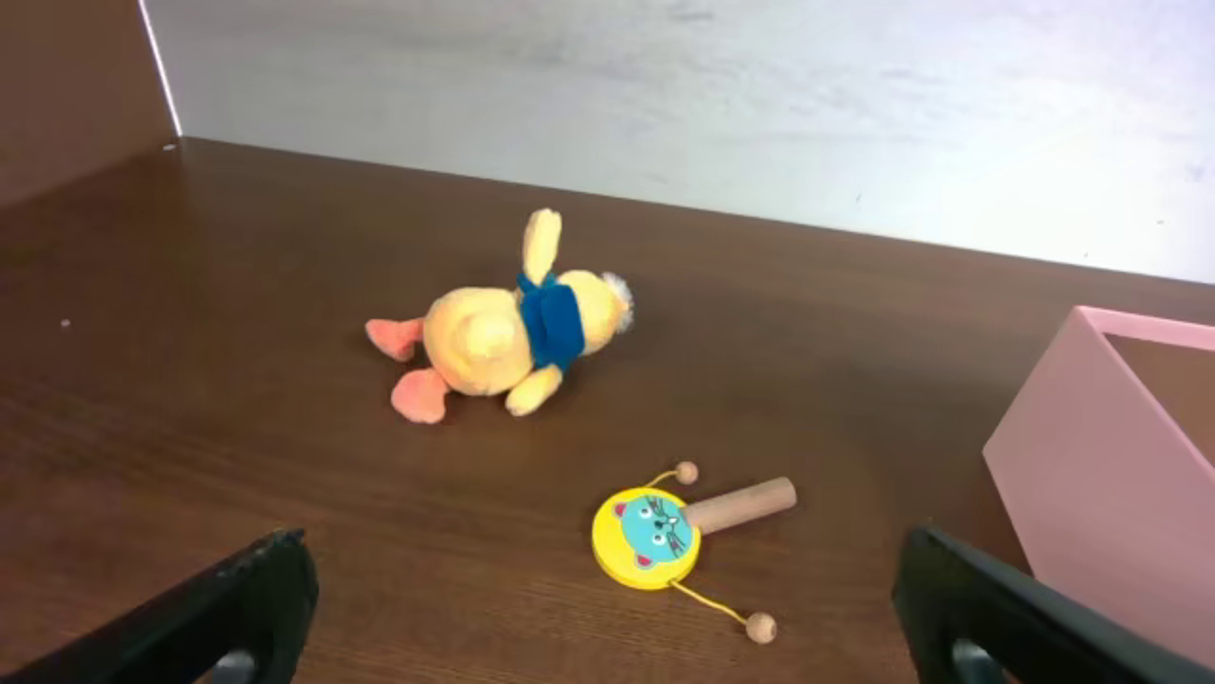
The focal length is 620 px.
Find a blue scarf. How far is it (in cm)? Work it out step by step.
Position in the image: (551, 314)
Edge pixels: (543, 284), (564, 371)
Apparent size = √((564 - 543)² + (371 - 284)²) = 89 px
True size ≈ 5.1 cm
Depth = focal length × true size / apparent size = 620 × 5.1 / 89 = 35.5 cm
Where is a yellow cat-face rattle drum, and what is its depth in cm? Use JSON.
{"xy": [648, 529], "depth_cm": 28.2}
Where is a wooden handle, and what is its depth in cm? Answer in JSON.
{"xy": [724, 512], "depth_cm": 29.5}
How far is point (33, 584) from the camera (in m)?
0.245
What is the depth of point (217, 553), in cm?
26.4
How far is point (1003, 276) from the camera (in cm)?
55.1
